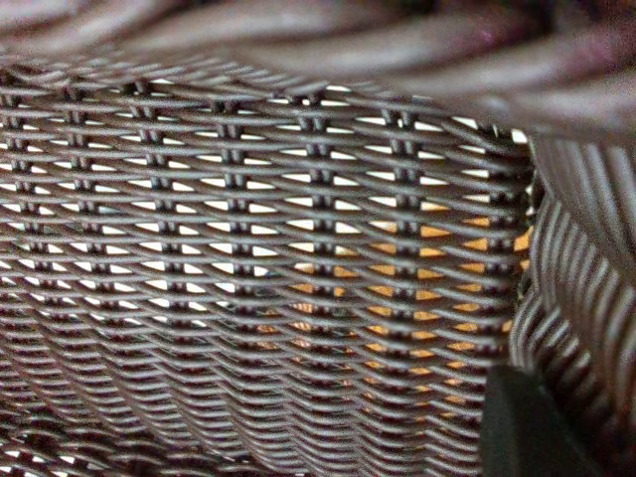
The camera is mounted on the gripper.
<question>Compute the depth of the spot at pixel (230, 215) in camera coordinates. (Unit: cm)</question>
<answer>18.9 centimeters from the camera.</answer>
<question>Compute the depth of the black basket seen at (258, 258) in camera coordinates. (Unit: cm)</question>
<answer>19.1 centimeters from the camera.</answer>
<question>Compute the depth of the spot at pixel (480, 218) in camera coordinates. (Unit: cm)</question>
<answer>16.8 centimeters from the camera.</answer>
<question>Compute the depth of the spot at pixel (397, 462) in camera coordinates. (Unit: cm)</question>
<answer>20.2 centimeters from the camera.</answer>
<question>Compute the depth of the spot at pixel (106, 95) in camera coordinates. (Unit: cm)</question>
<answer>18.5 centimeters from the camera.</answer>
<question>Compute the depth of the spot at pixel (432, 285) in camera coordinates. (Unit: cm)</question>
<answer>17.6 centimeters from the camera.</answer>
